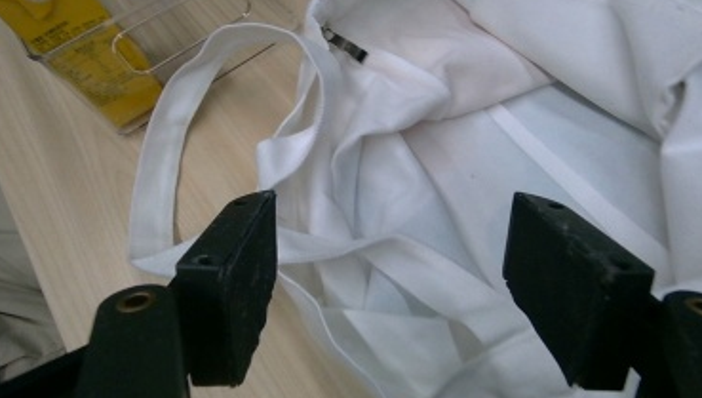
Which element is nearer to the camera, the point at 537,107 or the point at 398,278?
the point at 398,278

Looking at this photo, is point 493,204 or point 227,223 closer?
point 227,223

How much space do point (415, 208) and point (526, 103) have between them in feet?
0.361

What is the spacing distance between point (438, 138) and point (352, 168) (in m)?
0.060

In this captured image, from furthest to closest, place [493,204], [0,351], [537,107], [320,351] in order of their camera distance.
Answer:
[0,351] > [537,107] > [493,204] > [320,351]

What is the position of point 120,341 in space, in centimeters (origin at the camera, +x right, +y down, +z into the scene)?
(-3.2, 2.0, 5.8)

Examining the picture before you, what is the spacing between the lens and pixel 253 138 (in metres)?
0.268

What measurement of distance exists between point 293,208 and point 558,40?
183 mm

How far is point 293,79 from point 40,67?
201 millimetres

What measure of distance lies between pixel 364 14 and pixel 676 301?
24.1 centimetres

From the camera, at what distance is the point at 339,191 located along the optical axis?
0.734ft

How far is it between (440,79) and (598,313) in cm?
19.0

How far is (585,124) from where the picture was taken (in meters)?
0.249

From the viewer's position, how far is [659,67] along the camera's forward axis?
0.199 metres

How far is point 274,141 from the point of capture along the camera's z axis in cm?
20.3

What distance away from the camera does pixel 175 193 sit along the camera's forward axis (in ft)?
0.837

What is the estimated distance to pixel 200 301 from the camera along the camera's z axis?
0.069 m

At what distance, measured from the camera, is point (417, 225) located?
0.695 ft

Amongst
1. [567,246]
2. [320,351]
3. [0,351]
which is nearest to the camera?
[567,246]

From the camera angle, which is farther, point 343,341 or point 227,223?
point 343,341

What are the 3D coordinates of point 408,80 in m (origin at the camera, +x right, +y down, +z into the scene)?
(0.034, -0.070, 0.243)

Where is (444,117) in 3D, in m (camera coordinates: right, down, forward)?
(0.057, -0.050, 0.250)

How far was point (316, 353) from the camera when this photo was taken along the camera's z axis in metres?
0.212
